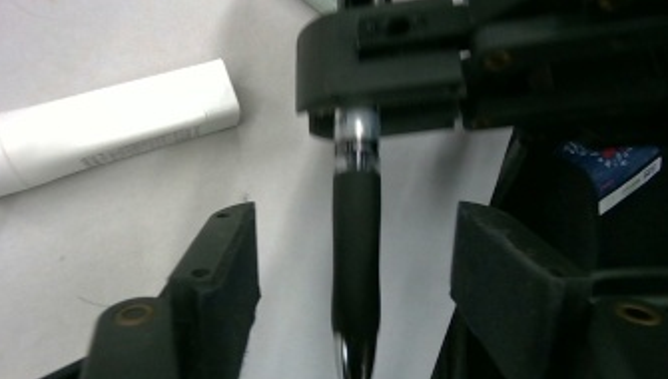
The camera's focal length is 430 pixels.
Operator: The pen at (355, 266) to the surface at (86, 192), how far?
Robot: 10.6 centimeters
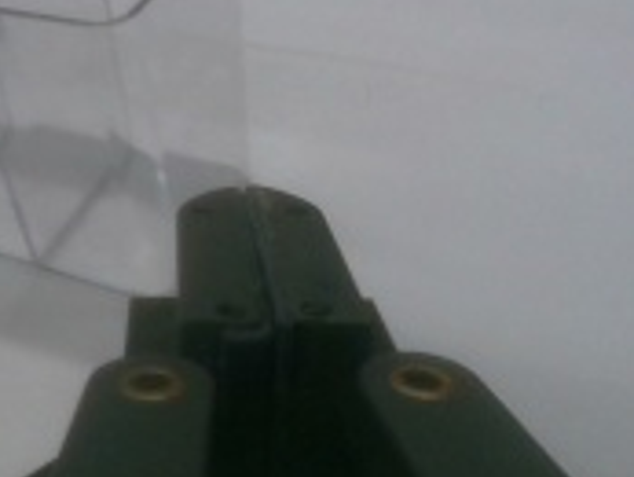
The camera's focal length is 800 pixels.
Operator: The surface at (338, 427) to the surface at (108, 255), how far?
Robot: 14.5 centimeters
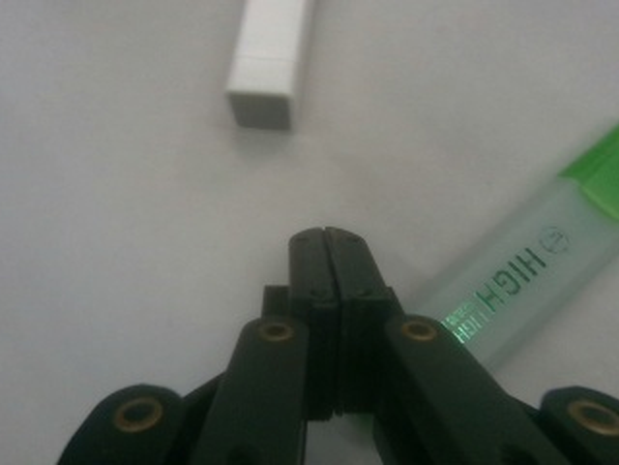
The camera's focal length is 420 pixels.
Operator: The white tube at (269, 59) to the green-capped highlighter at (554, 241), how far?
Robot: 8.9 centimeters
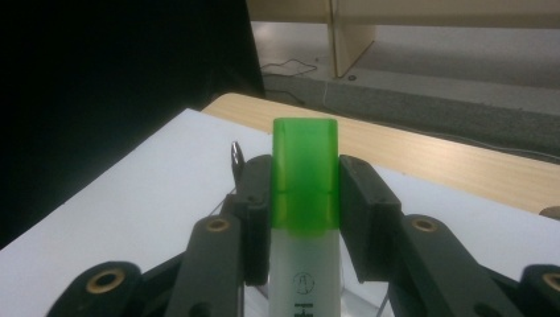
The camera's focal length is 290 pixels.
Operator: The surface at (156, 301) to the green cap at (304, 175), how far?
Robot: 4.9 centimeters
